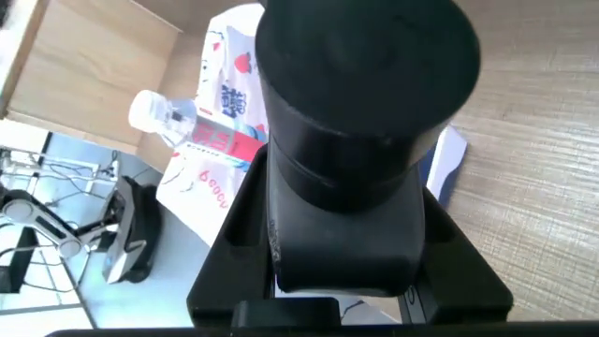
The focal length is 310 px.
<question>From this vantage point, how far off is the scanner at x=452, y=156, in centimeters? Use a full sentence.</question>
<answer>The depth of the scanner at x=452, y=156 is 26.8 centimeters.</answer>
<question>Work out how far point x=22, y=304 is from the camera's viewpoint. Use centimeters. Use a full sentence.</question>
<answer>Point x=22, y=304 appears at a camera distance of 248.7 centimeters.</answer>
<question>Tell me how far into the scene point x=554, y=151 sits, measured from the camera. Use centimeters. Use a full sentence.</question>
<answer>From where the picture was taken, point x=554, y=151 is about 24.3 centimeters away.</answer>
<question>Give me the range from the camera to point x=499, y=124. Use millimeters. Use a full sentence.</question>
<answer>Point x=499, y=124 appears at a camera distance of 273 millimeters.</answer>
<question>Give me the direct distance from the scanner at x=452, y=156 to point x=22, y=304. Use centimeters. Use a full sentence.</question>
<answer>The distance from the scanner at x=452, y=156 to point x=22, y=304 is 343.3 centimeters.</answer>
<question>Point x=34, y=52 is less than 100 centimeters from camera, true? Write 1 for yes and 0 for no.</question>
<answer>1</answer>
